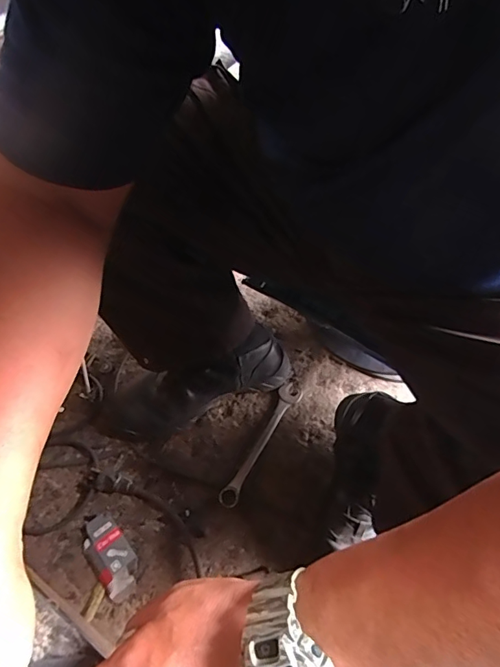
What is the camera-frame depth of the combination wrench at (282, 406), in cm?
72.1
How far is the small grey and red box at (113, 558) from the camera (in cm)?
62.6
